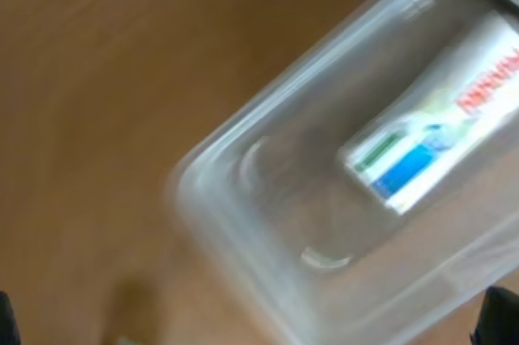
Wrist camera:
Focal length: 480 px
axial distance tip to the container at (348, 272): 18.1 centimetres
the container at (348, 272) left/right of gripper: Right
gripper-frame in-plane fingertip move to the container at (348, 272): Right: 6.6 centimetres and down: 14.6 centimetres
